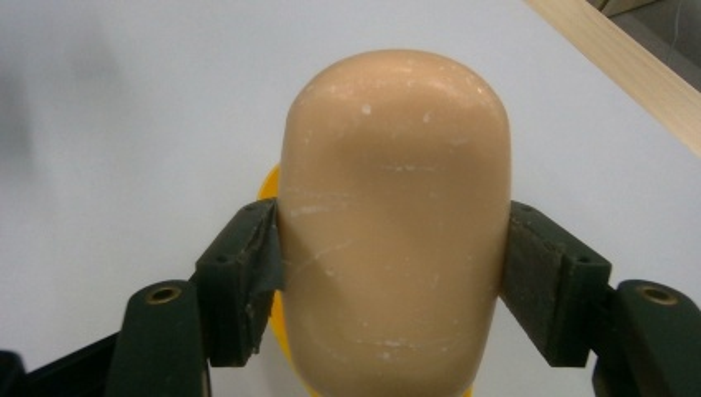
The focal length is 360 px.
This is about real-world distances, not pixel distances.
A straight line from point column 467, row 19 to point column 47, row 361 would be 362 millimetres long.
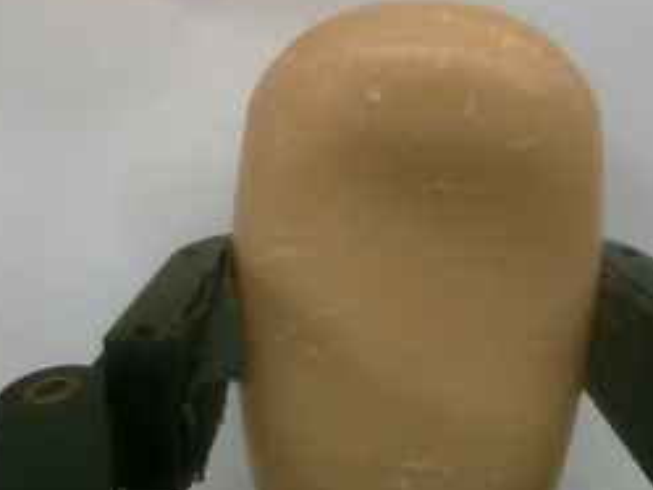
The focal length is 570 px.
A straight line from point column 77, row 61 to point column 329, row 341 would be 144 millimetres long.
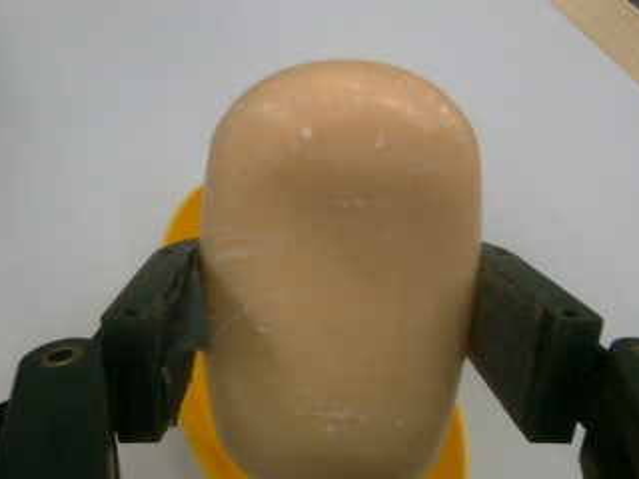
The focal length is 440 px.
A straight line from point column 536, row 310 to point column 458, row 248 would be 17 millimetres long.
